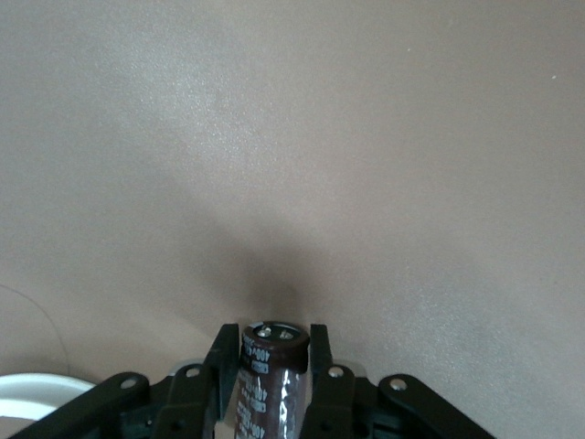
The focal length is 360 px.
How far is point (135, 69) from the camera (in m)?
0.165
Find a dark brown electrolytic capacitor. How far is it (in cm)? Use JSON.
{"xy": [275, 347], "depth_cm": 14.3}
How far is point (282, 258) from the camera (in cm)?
17.1
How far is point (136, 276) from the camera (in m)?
0.171
